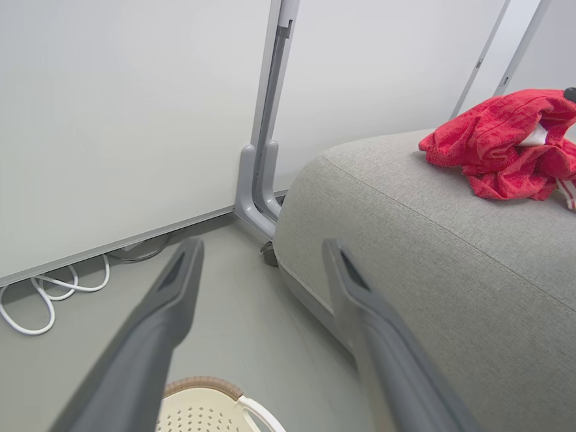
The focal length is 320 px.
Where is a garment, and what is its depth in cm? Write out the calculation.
Location: (517, 166)
Opposite edges: (510, 199), (525, 89)
Apparent size = √((525 − 510)² + (199 − 89)²) = 111 px
True size ≈ 13.4 cm
Distance = focal length × true size ÷ apparent size = 320 × 13.4 ÷ 111 = 38.6 cm
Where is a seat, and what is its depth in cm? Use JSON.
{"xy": [535, 288], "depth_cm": 31.6}
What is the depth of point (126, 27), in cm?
45.1
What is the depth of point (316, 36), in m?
0.686
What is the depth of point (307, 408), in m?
0.510
